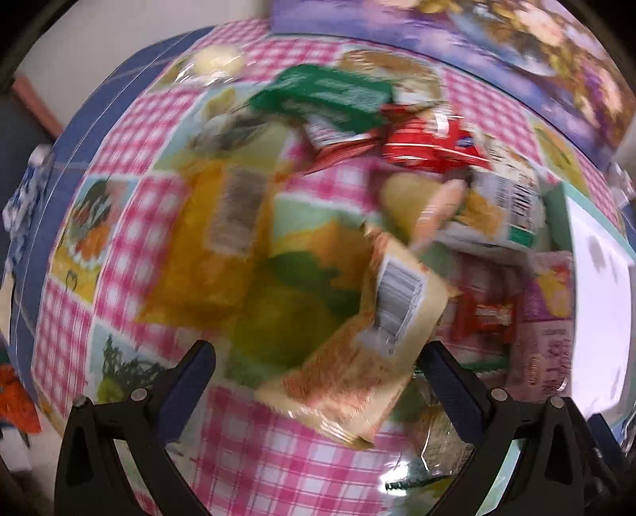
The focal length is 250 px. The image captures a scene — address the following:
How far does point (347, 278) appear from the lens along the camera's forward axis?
0.464 feet

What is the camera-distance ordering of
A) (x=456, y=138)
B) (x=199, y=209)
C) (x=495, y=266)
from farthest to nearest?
(x=495, y=266)
(x=456, y=138)
(x=199, y=209)

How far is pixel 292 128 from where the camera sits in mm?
168

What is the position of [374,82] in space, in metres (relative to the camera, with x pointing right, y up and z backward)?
(0.036, 0.121, -0.117)

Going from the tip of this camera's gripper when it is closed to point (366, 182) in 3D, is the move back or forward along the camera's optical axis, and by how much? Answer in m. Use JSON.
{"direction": "forward", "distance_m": 0.025}

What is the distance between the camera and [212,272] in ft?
0.34

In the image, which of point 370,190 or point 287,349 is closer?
point 287,349

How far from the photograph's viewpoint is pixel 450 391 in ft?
0.25

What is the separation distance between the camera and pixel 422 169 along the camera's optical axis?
0.14m

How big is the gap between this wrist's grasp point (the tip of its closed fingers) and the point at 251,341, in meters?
0.04

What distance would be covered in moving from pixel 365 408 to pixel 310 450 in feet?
0.19

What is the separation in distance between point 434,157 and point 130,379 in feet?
0.84

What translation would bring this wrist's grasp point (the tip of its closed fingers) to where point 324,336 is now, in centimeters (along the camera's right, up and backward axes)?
(0.5, -0.1, -0.3)

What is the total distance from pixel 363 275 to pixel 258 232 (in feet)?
0.21

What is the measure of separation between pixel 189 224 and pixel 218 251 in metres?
0.02

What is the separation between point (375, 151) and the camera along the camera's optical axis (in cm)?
16.2

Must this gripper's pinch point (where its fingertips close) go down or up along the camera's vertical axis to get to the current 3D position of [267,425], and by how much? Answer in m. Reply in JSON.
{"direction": "down", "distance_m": 0.056}

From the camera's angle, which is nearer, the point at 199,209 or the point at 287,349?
the point at 199,209

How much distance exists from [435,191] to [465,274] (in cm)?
6.5

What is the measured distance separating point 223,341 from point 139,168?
6.97 inches

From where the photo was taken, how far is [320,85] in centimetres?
11.6

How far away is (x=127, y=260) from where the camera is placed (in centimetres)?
14.6

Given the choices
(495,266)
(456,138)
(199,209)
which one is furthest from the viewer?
(495,266)

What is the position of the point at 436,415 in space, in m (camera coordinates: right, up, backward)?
(0.063, -0.076, -0.102)

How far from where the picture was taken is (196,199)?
10.0 cm

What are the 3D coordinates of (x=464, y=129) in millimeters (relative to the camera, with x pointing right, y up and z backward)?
(97, 94, -119)

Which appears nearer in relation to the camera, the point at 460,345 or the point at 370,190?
the point at 460,345
